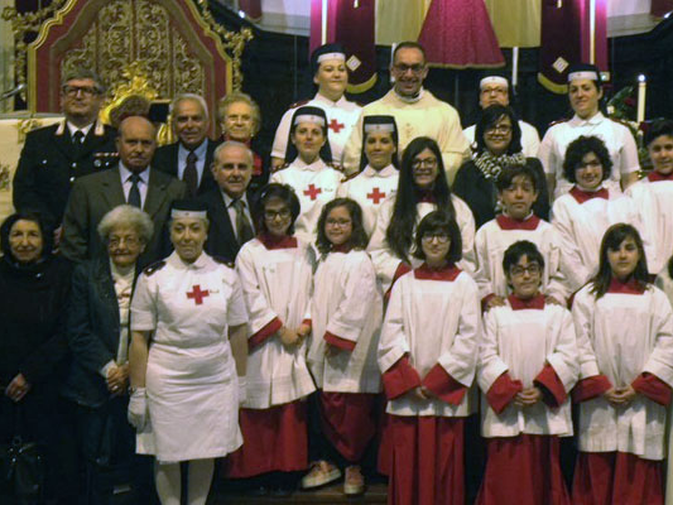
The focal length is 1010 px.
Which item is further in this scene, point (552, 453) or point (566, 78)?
point (566, 78)

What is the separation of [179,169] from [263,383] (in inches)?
52.8

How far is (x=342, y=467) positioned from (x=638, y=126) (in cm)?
315

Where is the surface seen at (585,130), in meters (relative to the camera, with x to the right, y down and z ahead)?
(1.42, -0.70, 5.78)

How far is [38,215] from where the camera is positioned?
4749 mm

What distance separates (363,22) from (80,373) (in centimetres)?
519

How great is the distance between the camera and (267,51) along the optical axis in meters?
9.43

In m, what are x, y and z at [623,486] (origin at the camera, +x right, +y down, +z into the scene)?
(1.32, 1.07, 4.64)

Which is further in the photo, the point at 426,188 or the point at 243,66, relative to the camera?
the point at 243,66

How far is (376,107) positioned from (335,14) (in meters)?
3.27

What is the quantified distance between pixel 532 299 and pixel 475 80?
17.1 feet

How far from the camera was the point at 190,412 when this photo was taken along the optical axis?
4.46m

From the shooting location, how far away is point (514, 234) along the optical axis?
4.90m

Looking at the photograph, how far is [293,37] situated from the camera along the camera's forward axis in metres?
9.52

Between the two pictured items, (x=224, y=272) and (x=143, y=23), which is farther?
(x=143, y=23)

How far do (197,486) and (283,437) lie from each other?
1.76ft

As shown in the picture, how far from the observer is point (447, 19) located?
8.93 metres

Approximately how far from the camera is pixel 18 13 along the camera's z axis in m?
7.81

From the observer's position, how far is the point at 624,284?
15.4 feet

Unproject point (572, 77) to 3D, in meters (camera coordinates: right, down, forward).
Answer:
(1.38, -1.02, 5.92)

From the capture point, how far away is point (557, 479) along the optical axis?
4.63m
